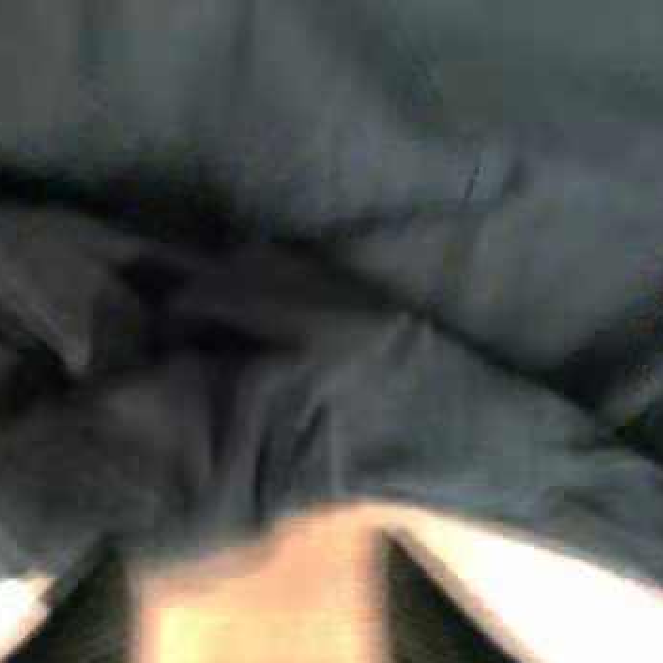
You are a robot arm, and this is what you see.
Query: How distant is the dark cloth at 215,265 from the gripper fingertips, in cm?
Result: 10
